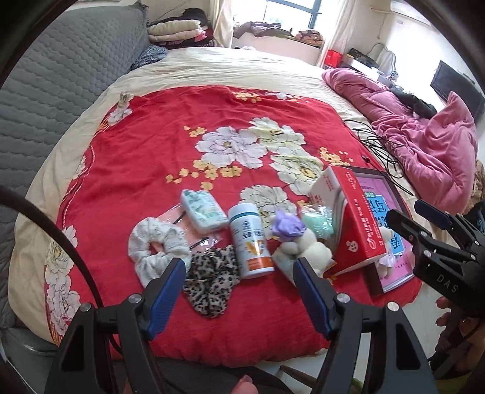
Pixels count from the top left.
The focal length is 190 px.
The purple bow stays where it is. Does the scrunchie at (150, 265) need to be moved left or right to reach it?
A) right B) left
A)
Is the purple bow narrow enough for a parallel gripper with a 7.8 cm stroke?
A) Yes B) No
A)
